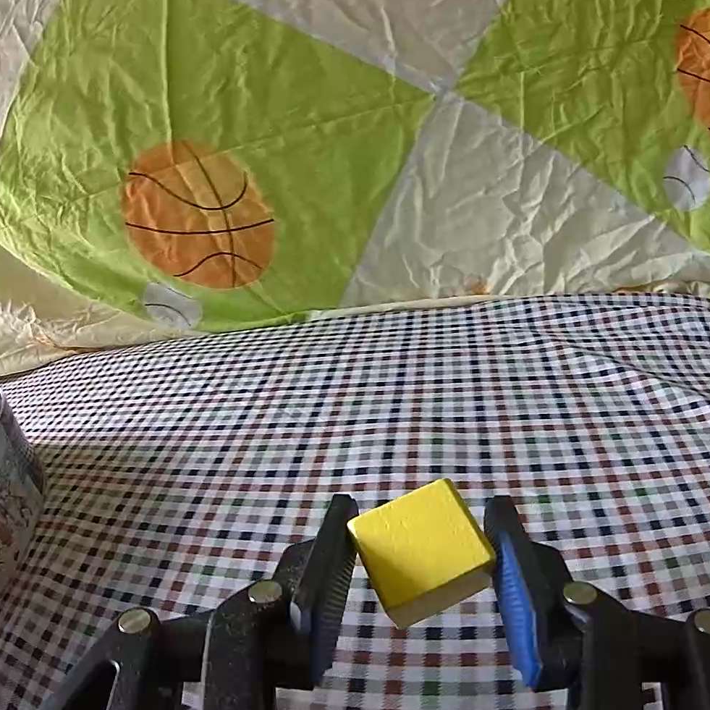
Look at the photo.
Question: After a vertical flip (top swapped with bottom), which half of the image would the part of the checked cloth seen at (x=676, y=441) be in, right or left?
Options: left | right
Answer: right

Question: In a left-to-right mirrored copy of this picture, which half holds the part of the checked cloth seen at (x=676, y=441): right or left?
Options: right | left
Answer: left

